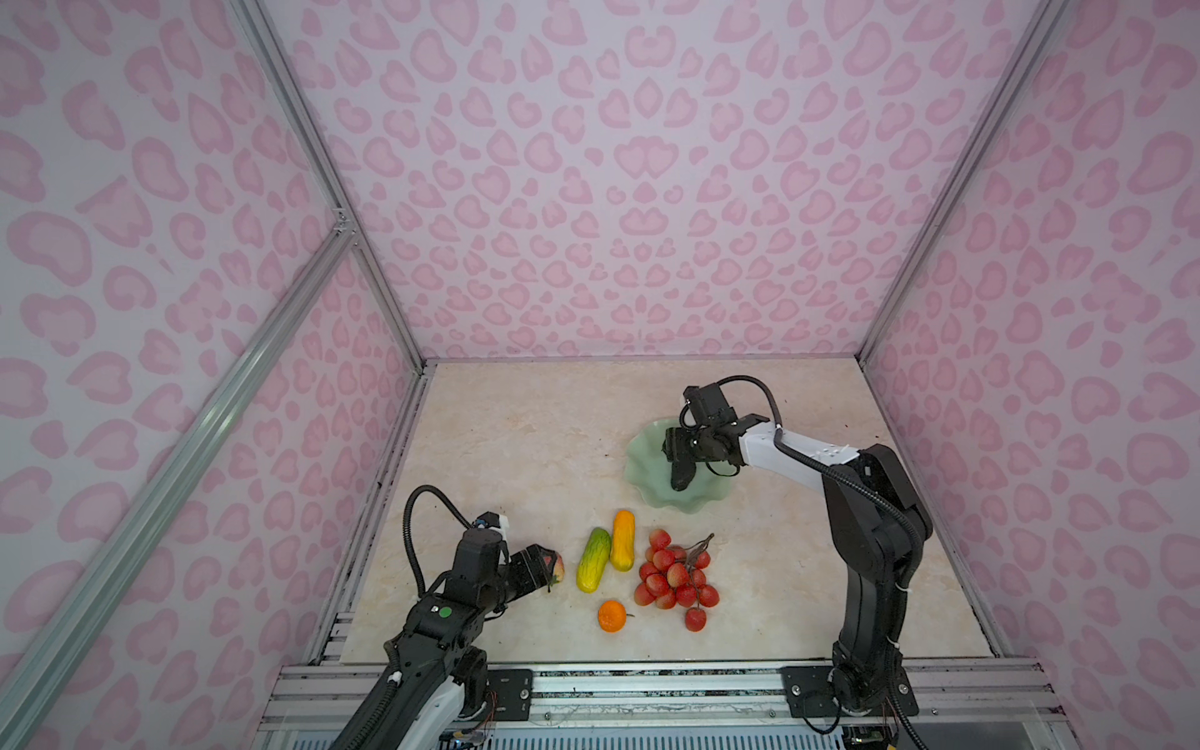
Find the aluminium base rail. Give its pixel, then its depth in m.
(1010, 699), 0.740 m
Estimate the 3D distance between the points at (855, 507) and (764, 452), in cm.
17.3
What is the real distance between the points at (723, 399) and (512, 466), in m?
0.498
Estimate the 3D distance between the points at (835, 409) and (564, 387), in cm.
66.3
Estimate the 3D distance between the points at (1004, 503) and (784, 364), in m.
0.545
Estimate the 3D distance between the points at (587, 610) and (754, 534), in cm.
35.7
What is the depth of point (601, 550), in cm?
86.4
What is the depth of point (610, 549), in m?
0.879
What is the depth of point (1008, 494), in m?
0.835
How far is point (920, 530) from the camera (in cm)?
53.3
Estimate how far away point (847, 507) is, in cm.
52.0
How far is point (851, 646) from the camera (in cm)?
64.3
